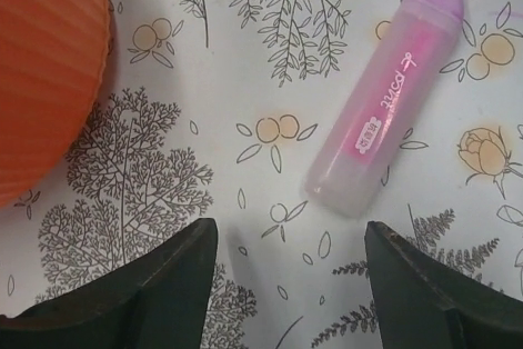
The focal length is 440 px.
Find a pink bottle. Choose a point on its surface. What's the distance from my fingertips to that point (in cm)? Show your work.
Where the fingertips would meet: pixel (290, 230), depth ≈ 14.9 cm
Pink bottle: pixel (361, 146), depth ≈ 15.7 cm
Ahead = object depth - fingertip depth = 15.7 - 14.9 = 0.8 cm
Right of the fingertips ≈ 2.5 cm
Down from the fingertips ≈ -2.9 cm
Distance = √(ahead² + right² + down²) = √(0.8² + 2.5² + (-2.9)²) = 3.9 cm
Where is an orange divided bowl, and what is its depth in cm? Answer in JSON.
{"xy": [28, 0], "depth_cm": 10.8}
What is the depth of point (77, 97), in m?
0.141
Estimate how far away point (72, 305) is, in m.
0.075
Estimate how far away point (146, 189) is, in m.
0.167
